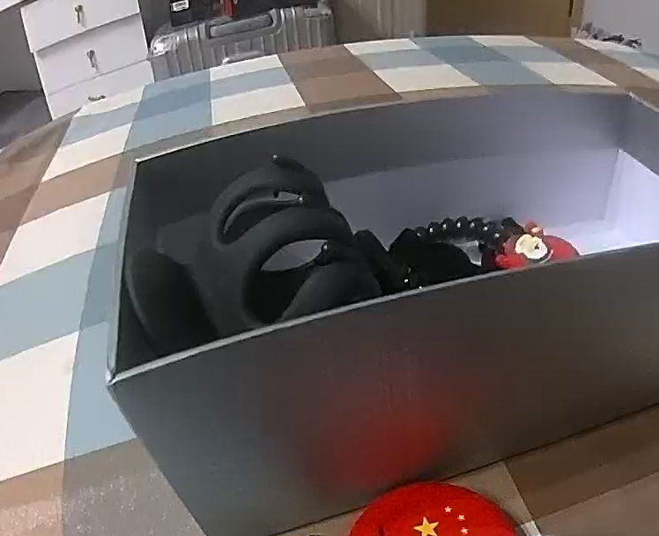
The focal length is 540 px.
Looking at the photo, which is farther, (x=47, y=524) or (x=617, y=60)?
(x=617, y=60)

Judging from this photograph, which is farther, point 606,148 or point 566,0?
point 566,0

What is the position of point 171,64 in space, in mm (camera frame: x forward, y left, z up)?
(1318, 421, 547)

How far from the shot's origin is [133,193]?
0.474 ft

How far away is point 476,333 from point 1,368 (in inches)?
7.63

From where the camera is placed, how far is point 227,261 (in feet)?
0.379

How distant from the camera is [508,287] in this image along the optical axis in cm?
9.8

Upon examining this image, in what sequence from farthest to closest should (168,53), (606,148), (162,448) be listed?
(168,53) > (606,148) > (162,448)

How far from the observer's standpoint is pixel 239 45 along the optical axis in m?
1.327

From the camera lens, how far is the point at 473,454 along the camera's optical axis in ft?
0.420

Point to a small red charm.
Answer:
(533, 251)

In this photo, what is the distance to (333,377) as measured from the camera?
99 mm

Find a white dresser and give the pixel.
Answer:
(35, 20)

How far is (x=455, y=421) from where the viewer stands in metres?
0.117

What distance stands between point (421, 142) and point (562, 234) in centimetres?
7.7

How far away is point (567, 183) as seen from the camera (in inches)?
8.11

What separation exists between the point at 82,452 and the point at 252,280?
0.094 m

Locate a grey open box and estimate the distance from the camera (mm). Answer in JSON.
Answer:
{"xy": [608, 346], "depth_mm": 116}

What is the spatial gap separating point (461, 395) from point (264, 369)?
4.5 centimetres

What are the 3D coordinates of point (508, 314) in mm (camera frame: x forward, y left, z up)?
(102, -35, -8)
